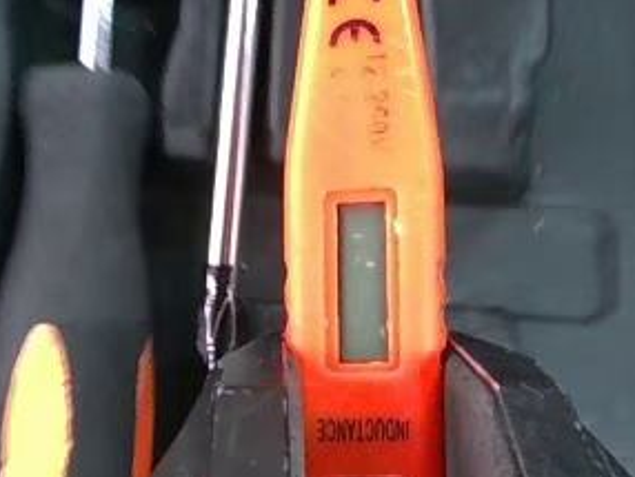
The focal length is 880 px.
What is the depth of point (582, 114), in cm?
14.4
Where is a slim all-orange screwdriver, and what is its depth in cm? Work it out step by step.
Pixel: (360, 225)
Edges: (285, 251), (443, 248)
Size in the image = √((443 - 285)² + (251 - 248)²) = 158 px
Physical size ≈ 1.6 cm
Depth = focal length × physical size / size in the image = 880 × 1.6 / 158 = 8.9 cm
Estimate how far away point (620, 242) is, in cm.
14.1
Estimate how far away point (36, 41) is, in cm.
13.1
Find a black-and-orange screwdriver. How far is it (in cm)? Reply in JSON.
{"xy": [52, 471], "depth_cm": 11.3}
